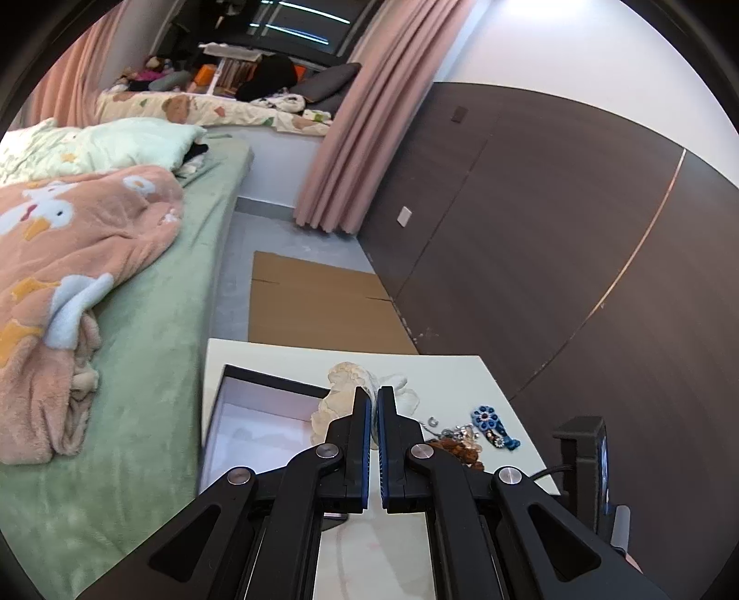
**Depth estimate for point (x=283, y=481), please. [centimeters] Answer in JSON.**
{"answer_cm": 6.2}

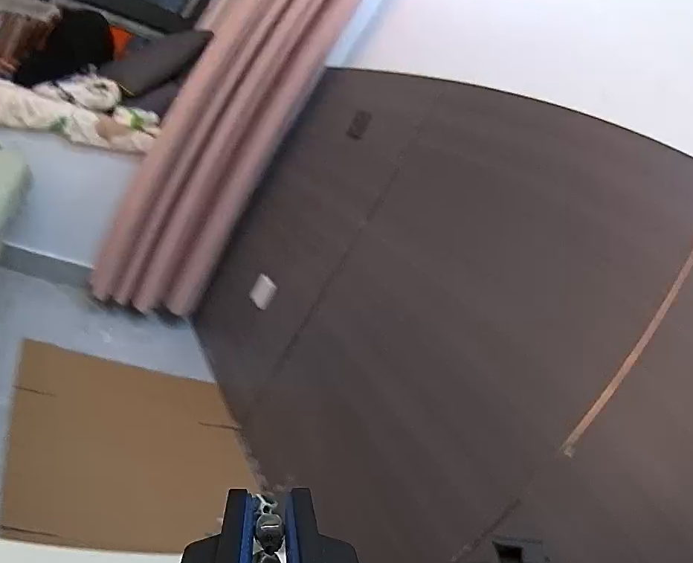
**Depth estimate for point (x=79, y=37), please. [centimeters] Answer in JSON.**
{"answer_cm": 142.5}

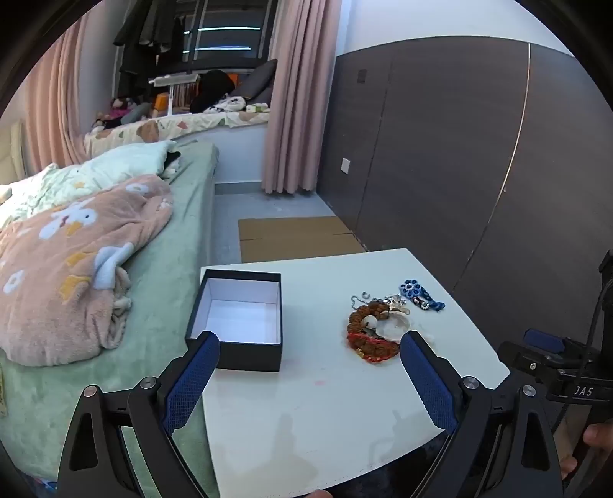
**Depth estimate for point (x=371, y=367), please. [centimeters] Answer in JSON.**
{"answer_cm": 27.2}

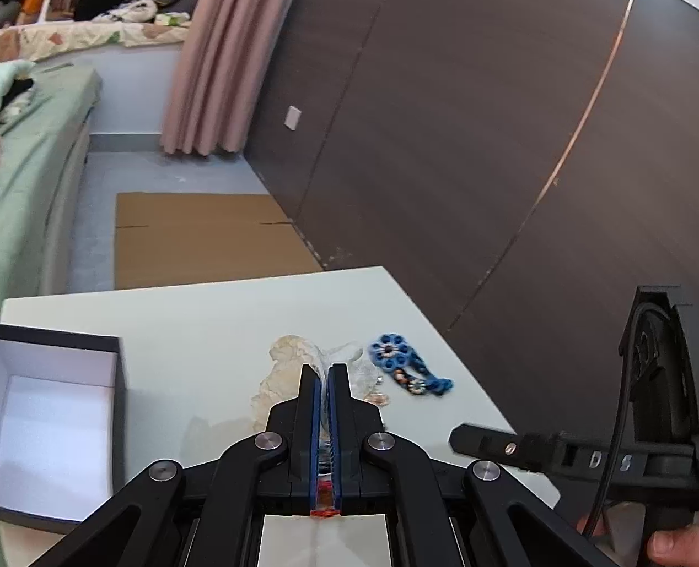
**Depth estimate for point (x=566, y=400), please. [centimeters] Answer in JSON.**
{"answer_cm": 53.6}

